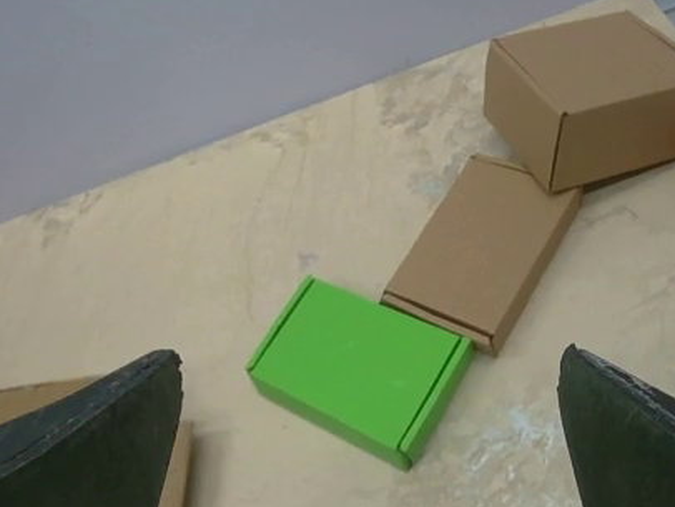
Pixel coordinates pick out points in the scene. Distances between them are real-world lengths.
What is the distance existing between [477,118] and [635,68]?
0.14 m

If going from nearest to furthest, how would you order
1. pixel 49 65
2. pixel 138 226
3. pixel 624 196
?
pixel 624 196 < pixel 49 65 < pixel 138 226

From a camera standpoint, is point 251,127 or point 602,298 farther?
point 251,127

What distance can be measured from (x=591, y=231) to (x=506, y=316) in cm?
9.6

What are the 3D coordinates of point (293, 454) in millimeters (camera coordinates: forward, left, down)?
(417, 28, 130)

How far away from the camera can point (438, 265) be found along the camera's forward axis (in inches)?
16.94

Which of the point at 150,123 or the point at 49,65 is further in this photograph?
the point at 150,123

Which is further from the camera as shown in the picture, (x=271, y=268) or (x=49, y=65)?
(x=49, y=65)

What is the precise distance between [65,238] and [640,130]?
50.2cm

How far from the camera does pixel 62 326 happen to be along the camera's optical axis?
55.9 centimetres

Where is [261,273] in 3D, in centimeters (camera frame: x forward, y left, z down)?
(51.7, 5.9, 1.6)

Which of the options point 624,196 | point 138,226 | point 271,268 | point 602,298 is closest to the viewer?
point 602,298

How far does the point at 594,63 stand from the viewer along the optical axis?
420 mm

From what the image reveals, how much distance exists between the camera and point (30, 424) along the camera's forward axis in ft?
0.33

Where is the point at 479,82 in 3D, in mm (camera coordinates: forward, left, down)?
(560, -122, -146)

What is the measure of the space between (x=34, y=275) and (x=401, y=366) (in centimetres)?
38.3

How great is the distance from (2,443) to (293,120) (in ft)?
1.79

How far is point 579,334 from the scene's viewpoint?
15.67 inches

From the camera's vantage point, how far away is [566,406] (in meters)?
0.14

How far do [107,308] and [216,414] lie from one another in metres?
0.16

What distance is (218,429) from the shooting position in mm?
448

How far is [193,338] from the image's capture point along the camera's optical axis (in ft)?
1.65

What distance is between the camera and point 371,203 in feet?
1.71
